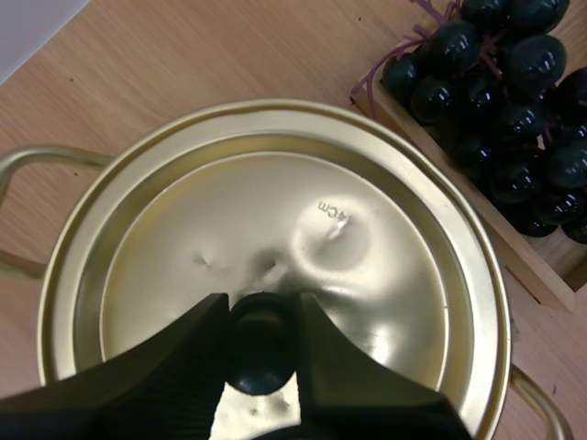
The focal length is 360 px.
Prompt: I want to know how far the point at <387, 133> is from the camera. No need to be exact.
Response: Roughly 130 millimetres from the viewpoint.

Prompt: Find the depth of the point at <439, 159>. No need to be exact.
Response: Somewhere near 179 millimetres.

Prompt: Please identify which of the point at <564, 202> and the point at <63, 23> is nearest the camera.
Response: The point at <564, 202> is nearer.

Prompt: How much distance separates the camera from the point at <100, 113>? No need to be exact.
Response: Estimated at 209 millimetres.

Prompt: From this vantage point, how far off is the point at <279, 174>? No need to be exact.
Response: Maybe 136 millimetres.

